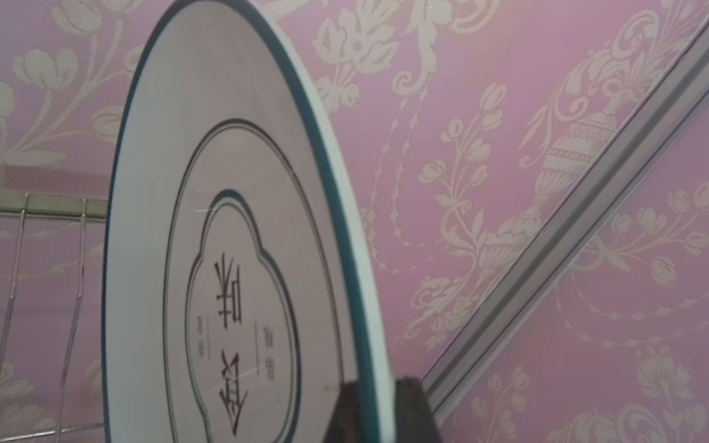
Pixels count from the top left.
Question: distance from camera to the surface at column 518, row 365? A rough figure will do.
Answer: about 61 centimetres

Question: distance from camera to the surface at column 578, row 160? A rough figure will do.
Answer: about 48 centimetres

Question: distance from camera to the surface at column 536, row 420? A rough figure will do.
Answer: about 59 centimetres

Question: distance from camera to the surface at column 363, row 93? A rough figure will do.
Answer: about 33 centimetres

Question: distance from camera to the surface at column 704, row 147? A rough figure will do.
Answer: about 44 centimetres

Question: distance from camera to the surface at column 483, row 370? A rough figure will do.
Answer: about 65 centimetres

